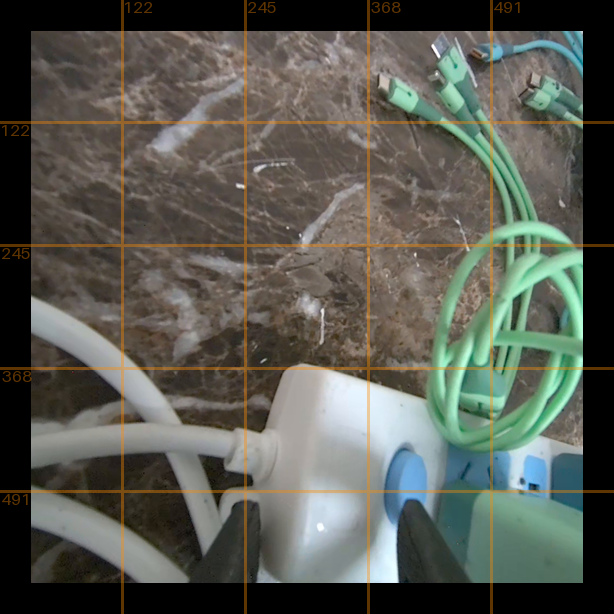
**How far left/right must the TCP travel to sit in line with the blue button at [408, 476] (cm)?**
Right 2.4 centimeters.

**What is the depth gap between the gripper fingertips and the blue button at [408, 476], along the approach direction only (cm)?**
Roughly 1.1 centimeters.

